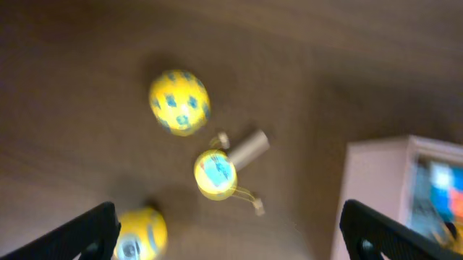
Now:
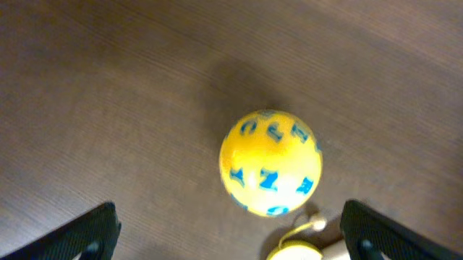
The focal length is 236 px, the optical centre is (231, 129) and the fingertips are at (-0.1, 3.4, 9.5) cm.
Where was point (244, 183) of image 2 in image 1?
[161, 107]
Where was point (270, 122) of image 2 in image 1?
[170, 73]
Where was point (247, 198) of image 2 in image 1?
[164, 115]
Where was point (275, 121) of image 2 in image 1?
[172, 73]
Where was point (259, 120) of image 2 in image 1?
[164, 73]
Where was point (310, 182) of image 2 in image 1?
[195, 99]
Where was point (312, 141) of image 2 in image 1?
[195, 81]
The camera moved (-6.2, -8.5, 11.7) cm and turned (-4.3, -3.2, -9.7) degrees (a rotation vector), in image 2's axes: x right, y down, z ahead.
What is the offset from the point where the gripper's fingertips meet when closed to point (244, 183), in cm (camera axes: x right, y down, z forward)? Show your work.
Match in image 1: (161, 107)
Lens distortion: small
Without the rotation = (161, 107) rotated by (4.3, 3.2, 9.7) degrees = (181, 79)
Shift in y = 79 - 183 = -104 px
Pixels from centre = 79 - 129 = -50 px
Depth = (focal length * move down - pixels from centre * move ahead) / shift = (236 * (-8.5) - (-50) * 11.7) / (-104) = (-2006 - (-585)) / (-104) = -1421 / (-104) = 13.7 cm
Right of the camera = (x - centre x) * depth / focal length = (244 - 231) * 13.7 / 236 = 0.8 cm
Down from the camera = (y - centre y) * depth / focal length = (183 - 129) * 13.7 / 236 = 3.1 cm
From the fingertips = (right, down, depth) - fingertips = (0.8, 3.1, 13.7) - (-0.1, 3.4, 9.5) = (0.9, -0.3, 4.2) cm
Between the fingers? no
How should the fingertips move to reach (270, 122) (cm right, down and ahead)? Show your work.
Match in image 1: (170, 73)
Lens distortion: small
Without the rotation = (170, 73) rotated by (4.3, 3.2, 9.7) degrees = (194, 46)
Shift in x = 194 - 270 = -76 px
Pixels from centre = 194 - 231 = -37 px
Depth = (focal length * move right - pixels from centre * move ahead) / shift = (236 * (-6.2) - (-37) * 11.7) / (-76) = (-1463.2 - (-432.9)) / (-76) = -1030.3 / (-76) = 13.6 cm
Right of the camera = (x - centre x) * depth / focal length = (270 - 231) * 13.6 / 236 = 2.2 cm
Down from the camera = (y - centre y) * depth / focal length = (122 - 129) * 13.6 / 236 = -0.4 cm
From the fingertips = (right, down, depth) - fingertips = (2.2, -0.4, 13.6) - (-0.1, 3.4, 9.5) = (2.3, -3.8, 4.1) cm
Between the fingers? no
